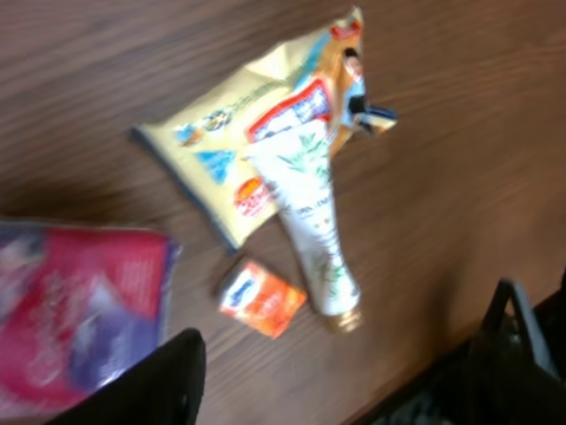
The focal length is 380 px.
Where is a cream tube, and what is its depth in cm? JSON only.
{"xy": [289, 157], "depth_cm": 33.6}
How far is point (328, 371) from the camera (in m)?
0.448
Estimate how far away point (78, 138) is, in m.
0.295
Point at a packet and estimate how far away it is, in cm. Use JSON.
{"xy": [300, 84], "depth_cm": 32.4}
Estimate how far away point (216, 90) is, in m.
0.314
